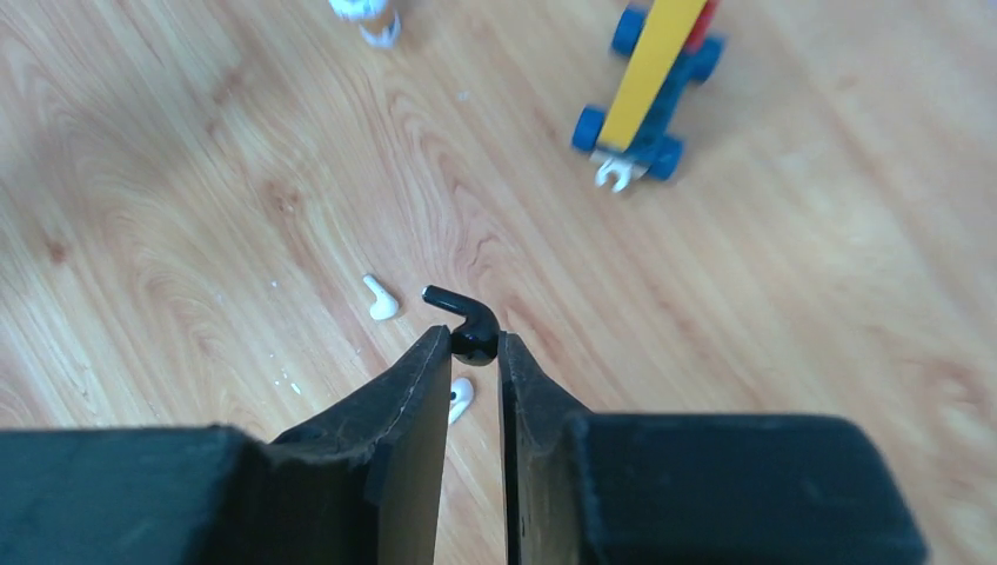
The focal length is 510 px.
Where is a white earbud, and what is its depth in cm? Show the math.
Pixel: (462, 389)
Edges: (460, 415), (463, 378)
Span in the image = sqrt((463 - 460)**2 + (415 - 378)**2) = 37 px
Real span ~ 2.4 cm
Depth = focal length * real span / span in the image = 510 * 2.4 / 37 = 33.1 cm
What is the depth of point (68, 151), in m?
0.352
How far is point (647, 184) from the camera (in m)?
0.314
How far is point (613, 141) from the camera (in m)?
0.262
